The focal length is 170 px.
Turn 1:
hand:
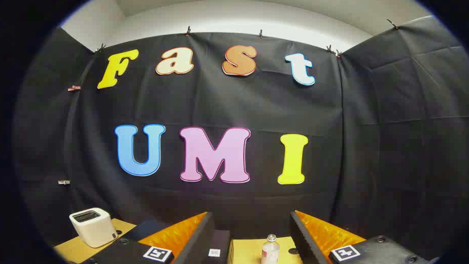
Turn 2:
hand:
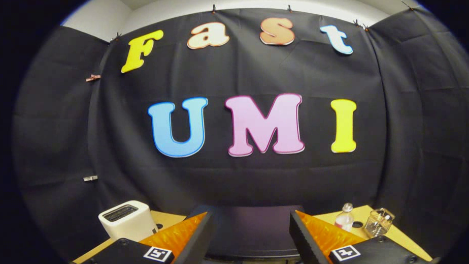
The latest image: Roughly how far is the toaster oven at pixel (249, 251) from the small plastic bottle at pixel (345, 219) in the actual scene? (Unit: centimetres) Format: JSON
{"result_cm": 31}
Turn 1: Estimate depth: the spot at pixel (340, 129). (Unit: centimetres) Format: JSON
{"result_cm": 88}
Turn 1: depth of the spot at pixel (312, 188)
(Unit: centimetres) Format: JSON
{"result_cm": 82}
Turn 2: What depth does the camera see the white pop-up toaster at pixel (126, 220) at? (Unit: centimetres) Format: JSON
{"result_cm": 40}
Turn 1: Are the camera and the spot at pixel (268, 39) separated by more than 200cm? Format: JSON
{"result": false}
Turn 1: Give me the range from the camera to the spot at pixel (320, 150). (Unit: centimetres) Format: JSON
{"result_cm": 85}
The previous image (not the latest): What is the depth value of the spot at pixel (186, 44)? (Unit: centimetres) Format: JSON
{"result_cm": 92}
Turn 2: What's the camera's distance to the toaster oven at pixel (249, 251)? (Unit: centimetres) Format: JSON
{"result_cm": 24}
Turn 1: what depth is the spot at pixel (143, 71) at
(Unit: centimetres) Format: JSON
{"result_cm": 87}
